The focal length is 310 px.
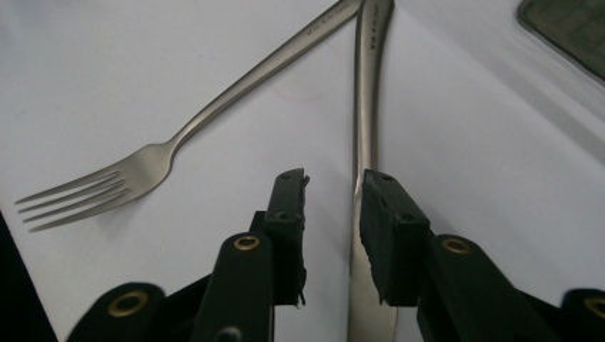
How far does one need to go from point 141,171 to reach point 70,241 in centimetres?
4.8

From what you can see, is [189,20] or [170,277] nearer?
[170,277]

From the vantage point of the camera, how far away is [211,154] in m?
0.15

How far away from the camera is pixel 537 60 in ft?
0.48

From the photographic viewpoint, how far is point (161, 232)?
0.15 meters

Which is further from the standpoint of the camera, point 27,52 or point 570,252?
point 27,52

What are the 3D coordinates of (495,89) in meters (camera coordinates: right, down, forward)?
(0.092, -0.039, 0.146)

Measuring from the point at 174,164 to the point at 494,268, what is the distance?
0.463 feet

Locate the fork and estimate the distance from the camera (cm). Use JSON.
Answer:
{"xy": [214, 113], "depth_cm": 15.9}

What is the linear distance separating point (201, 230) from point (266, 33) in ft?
0.36

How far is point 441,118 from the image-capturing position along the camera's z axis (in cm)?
14.5

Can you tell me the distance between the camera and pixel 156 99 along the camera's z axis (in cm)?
16.8

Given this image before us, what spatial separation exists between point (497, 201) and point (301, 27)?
12.9 cm

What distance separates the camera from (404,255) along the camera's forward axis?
0.07 metres

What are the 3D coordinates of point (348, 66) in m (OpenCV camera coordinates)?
(0.024, -0.054, 0.159)

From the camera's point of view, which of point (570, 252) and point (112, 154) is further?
point (112, 154)

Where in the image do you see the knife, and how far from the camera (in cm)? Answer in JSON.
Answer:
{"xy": [367, 107], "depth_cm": 15.1}

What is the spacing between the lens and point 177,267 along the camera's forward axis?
5.53 inches

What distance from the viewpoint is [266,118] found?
0.16 metres
